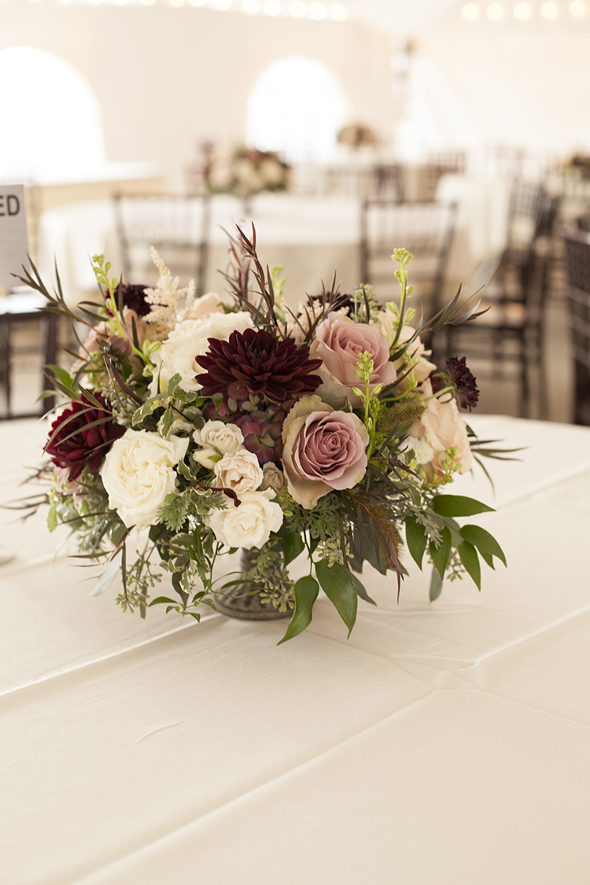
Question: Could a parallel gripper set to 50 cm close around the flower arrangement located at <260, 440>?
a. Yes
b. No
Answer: a.

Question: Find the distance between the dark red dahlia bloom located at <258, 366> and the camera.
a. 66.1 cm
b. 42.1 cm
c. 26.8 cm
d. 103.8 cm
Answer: d.

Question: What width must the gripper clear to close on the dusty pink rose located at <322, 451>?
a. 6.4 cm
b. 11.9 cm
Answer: a.

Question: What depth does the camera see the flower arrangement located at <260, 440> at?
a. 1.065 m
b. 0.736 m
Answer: a.

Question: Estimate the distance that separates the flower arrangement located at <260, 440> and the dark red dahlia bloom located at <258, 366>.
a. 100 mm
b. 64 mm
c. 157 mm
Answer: b.

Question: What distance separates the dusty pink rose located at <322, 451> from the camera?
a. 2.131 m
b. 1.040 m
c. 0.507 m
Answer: b.

